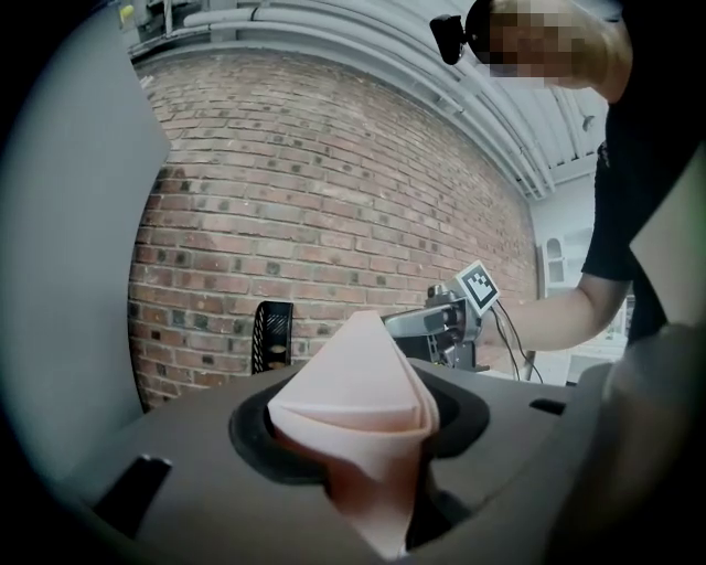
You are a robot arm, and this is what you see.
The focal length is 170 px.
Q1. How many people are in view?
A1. One person

Q2. How far off is the spot at column 220, row 280 from whoever took this picture, in centimetres?
A2. 39.6 centimetres

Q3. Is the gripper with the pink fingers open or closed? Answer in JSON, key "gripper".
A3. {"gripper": "closed"}

Q4. Where along the depth axis is the spot at column 323, row 298, counting from the camera, in centimetres?
A4. 51.0 centimetres

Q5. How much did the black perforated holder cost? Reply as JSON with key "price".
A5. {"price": "can't tell from the photo"}

